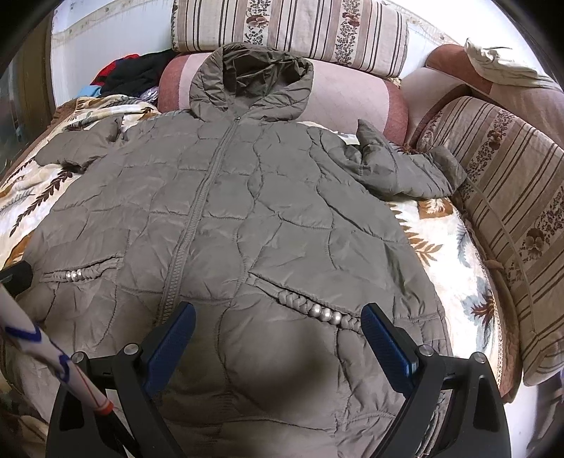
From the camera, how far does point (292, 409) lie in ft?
0.379

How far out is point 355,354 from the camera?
0.489 feet

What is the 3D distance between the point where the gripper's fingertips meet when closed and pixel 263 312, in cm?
3.8

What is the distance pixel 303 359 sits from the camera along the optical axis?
141 mm

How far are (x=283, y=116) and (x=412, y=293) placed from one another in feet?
1.415

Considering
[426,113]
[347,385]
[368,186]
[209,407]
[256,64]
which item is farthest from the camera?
[426,113]

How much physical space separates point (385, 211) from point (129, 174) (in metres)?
0.370

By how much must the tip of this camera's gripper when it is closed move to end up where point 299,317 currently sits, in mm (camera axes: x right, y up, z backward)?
(15, -23, -34)

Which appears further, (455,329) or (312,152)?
(312,152)

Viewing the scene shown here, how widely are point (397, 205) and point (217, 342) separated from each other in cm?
36.1

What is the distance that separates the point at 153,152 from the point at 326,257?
311mm

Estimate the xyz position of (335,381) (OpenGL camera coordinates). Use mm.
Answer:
(42, -103, -134)

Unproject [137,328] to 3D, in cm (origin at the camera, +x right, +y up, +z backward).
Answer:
(-10.7, -6.5, -12.9)

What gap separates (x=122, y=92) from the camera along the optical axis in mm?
453

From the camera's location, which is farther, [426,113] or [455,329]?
[426,113]

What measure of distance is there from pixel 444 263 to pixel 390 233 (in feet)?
0.452

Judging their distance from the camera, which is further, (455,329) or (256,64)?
(256,64)

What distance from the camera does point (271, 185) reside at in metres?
0.279

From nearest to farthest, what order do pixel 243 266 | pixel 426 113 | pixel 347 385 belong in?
1. pixel 347 385
2. pixel 243 266
3. pixel 426 113

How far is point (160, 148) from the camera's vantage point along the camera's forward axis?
298 millimetres

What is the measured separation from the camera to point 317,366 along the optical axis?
13.9cm

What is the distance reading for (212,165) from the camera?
0.292 metres

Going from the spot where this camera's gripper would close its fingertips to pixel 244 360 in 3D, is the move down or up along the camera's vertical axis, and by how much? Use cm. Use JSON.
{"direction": "down", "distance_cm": 4.4}

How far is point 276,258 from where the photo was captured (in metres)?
0.198

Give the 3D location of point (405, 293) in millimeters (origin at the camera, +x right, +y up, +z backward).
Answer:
(129, -52, -190)

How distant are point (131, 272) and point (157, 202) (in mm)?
101

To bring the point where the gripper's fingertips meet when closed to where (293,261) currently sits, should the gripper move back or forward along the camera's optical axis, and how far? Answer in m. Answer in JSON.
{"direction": "forward", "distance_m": 0.067}
